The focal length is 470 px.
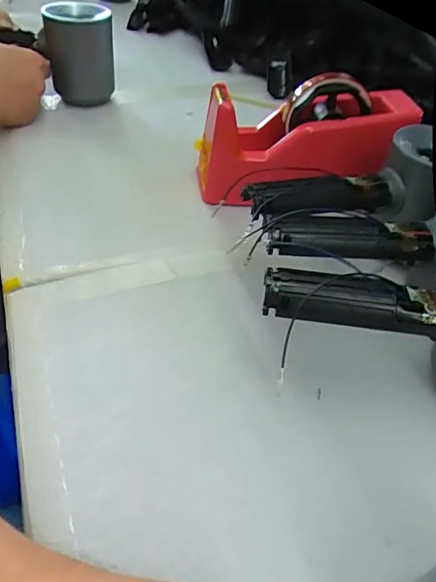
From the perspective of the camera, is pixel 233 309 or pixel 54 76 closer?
pixel 233 309

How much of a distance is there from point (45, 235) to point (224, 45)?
46.0 cm

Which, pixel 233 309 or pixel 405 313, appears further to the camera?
pixel 233 309

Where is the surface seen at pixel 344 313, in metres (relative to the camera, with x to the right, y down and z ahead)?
(0.073, 0.013, 0.271)

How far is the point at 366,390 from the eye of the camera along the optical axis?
0.32m

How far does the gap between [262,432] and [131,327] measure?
0.387 ft

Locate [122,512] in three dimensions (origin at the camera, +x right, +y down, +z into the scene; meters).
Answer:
(-0.050, 0.117, 0.250)

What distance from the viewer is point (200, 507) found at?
0.26 metres

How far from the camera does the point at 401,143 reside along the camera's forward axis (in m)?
0.37

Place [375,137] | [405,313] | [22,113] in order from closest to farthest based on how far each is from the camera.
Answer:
[405,313] < [375,137] < [22,113]

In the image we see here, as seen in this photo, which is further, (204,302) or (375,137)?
(375,137)

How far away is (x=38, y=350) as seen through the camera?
12.58 inches

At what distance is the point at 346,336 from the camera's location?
0.33 metres

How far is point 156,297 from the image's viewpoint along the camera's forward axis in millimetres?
359

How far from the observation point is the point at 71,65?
0.57 m

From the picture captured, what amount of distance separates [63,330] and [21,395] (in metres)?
0.06

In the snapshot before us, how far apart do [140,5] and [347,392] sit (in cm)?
81.2

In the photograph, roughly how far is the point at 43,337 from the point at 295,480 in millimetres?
190

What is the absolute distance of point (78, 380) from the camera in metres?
0.30

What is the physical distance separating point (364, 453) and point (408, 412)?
45 millimetres

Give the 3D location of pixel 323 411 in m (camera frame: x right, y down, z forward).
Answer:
(0.067, 0.077, 0.303)

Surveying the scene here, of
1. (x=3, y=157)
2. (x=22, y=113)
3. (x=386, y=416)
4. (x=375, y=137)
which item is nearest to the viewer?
(x=386, y=416)

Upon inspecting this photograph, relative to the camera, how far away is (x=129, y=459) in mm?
269
